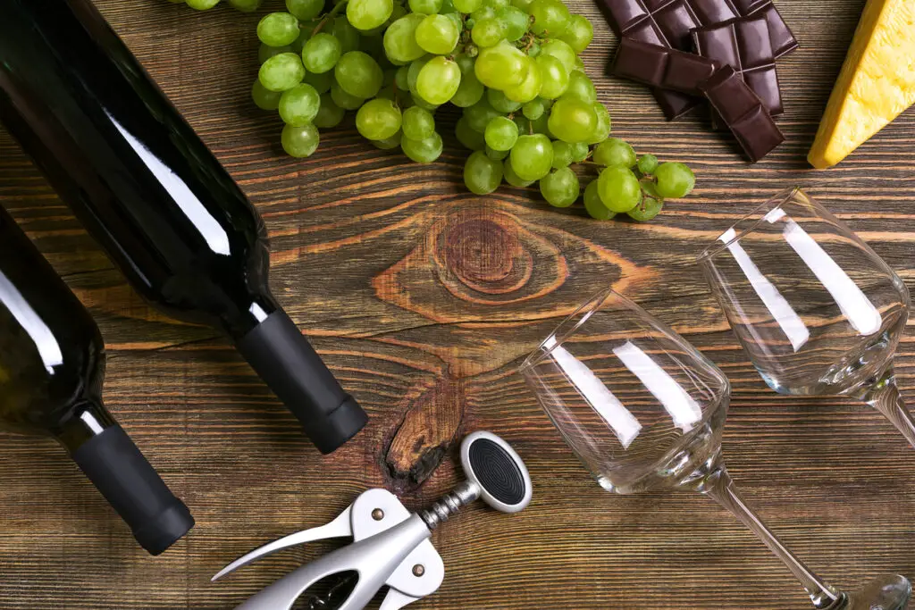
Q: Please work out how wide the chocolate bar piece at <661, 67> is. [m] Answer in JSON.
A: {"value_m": 0.023}
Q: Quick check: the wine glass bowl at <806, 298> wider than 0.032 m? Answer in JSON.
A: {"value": true}
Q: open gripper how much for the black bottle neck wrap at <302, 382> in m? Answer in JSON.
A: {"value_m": 0.027}
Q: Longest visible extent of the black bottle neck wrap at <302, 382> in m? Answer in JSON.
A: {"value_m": 0.069}
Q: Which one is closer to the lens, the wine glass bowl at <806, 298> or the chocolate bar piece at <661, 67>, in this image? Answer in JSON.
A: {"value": "wine glass bowl"}
